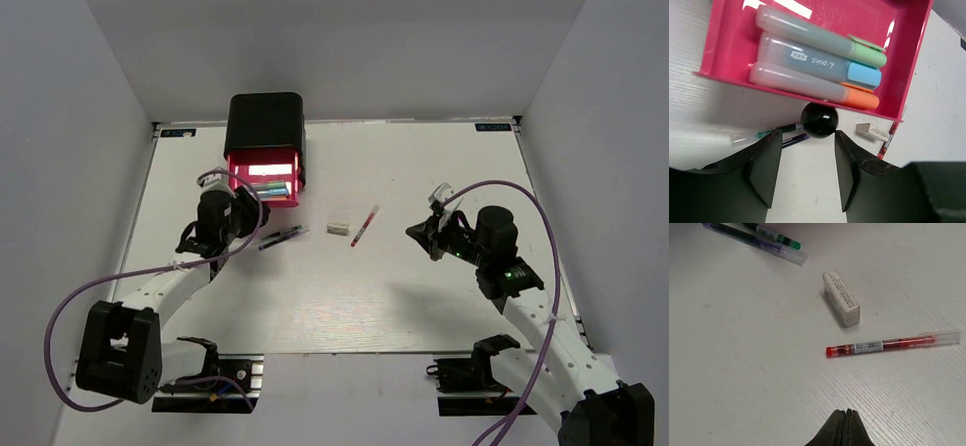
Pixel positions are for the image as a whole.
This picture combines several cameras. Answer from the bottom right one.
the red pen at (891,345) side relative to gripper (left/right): Right.
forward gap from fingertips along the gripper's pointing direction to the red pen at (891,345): 17 cm.
